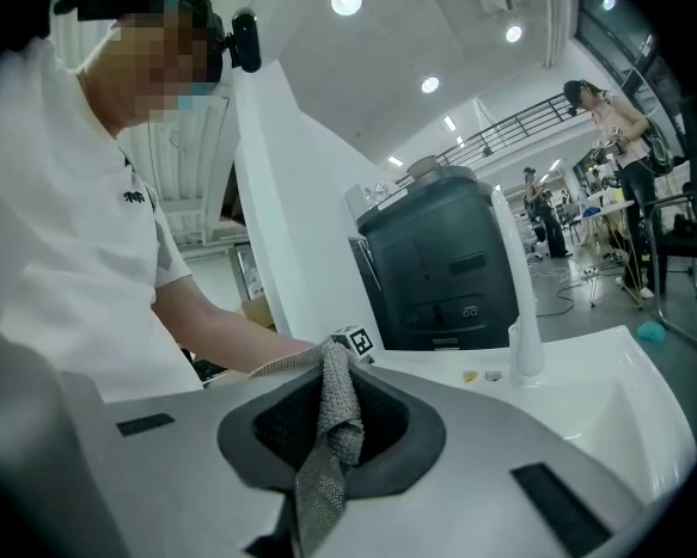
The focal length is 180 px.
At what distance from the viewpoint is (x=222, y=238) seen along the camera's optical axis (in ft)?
9.229

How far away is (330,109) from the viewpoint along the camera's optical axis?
2729 mm

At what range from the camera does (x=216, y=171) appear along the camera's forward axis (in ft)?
4.832

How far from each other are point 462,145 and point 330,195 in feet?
15.962

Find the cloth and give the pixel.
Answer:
(329, 435)

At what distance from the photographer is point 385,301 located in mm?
812

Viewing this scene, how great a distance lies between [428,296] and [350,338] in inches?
15.78

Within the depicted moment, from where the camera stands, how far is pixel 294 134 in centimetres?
60.7

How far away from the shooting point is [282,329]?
1333 millimetres

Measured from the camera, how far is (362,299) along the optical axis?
643mm

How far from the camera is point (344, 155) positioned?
8.145ft

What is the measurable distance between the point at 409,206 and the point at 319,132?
2616mm

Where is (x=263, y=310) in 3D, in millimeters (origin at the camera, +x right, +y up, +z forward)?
(-715, -265, 1420)

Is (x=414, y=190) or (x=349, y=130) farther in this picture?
(x=349, y=130)

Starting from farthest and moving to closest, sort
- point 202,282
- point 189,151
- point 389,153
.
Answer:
point 389,153, point 202,282, point 189,151

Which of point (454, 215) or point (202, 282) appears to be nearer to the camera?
point (454, 215)

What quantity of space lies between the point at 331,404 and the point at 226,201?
114.75 inches

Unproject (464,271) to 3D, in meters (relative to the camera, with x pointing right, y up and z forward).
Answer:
(0.384, 0.023, 0.546)
